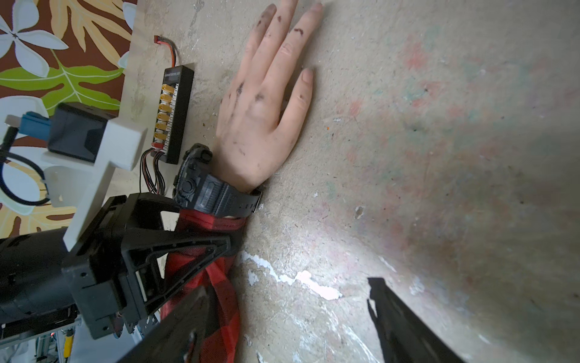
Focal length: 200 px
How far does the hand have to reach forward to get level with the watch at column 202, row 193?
~8.1 centimetres
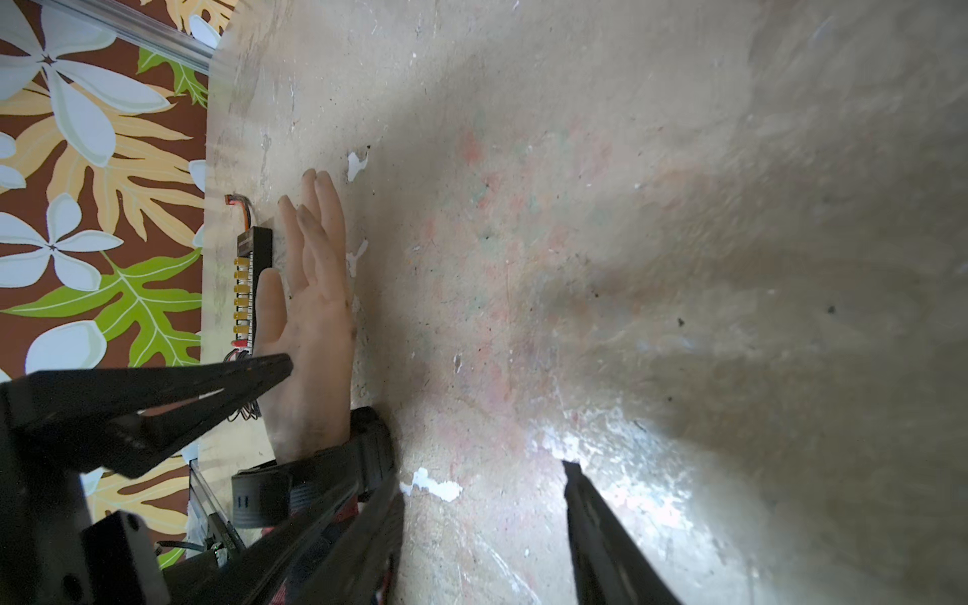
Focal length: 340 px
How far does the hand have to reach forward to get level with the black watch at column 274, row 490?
~4.8 centimetres
